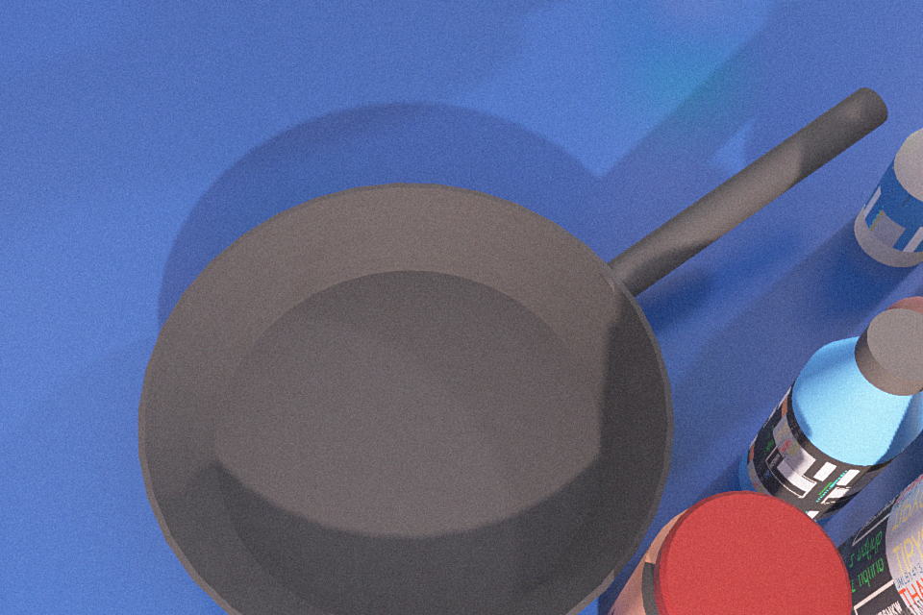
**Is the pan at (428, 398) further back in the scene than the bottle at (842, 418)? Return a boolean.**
True

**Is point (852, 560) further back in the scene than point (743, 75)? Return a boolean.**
False

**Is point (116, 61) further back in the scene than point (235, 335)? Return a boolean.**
True

